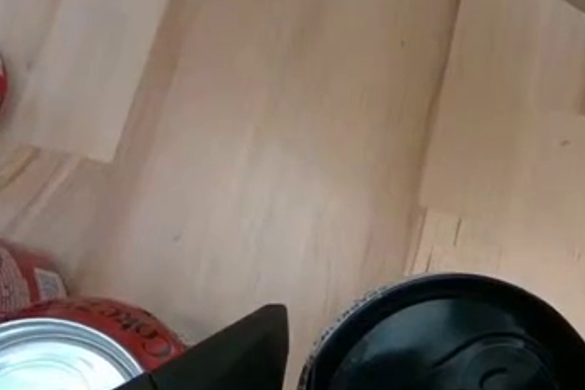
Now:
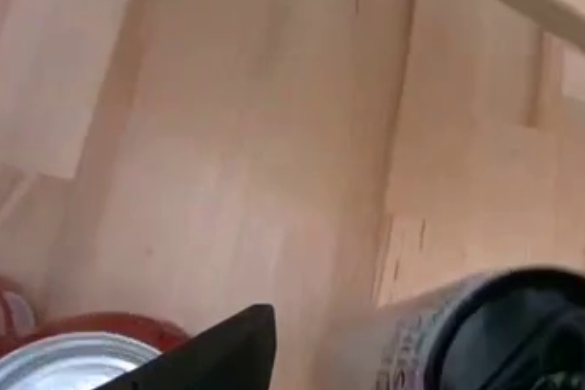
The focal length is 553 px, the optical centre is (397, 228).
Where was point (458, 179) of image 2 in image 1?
[501, 170]
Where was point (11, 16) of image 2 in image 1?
[62, 5]
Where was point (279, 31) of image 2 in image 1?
[318, 14]
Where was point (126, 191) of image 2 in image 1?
[160, 176]
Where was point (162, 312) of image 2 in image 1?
[188, 297]
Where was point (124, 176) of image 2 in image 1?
[159, 161]
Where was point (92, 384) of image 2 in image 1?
[48, 369]
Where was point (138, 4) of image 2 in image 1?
out of view
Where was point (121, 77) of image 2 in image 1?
[160, 63]
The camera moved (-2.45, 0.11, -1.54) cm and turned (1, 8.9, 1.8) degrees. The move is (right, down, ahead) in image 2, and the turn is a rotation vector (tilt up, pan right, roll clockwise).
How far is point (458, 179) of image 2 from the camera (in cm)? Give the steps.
Same point in image 1: (501, 170)
Lens distortion: small
Corrected for the turn = (501, 170) rotated by (-1, -8.9, -1.8) degrees = (412, 179)
Parallax in x = 412 - 458 = -46 px
Pixels from centre = 412 - 397 = 15 px
Depth = (focal length · move right - pixels from centre · move ahead) / parallax = (553 · (-2.45) - 15 · (-1.54)) / (-46) = (-1354.85 - (-23.1)) / (-46) = -1331.75 / (-46) = 29.0 cm
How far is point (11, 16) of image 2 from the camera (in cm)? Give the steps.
Same point in image 1: (62, 5)
Lens distortion: small
Corrected for the turn = (62, 5) rotated by (-1, -8.9, -1.8) degrees = (-74, 4)
Parallax in x = -74 - 11 = -85 px
Pixels from centre = -74 - 397 = -471 px
Depth = (focal length · move right - pixels from centre · move ahead) / parallax = (553 · (-2.45) - (-471) · (-1.54)) / (-85) = (-1354.85 - 725.34) / (-85) = -2080.19 / (-85) = 24.5 cm
